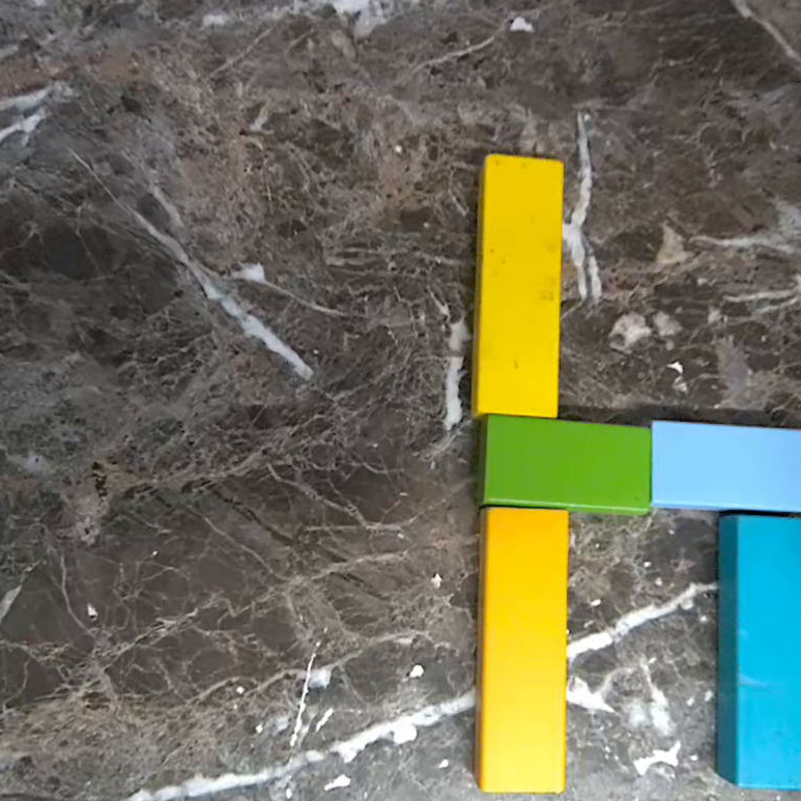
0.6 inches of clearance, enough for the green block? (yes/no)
no
